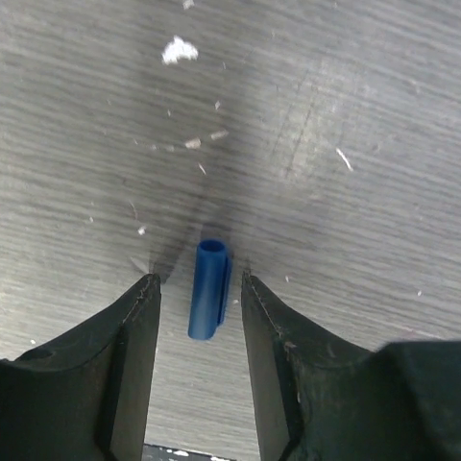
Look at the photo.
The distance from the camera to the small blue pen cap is 14 cm.
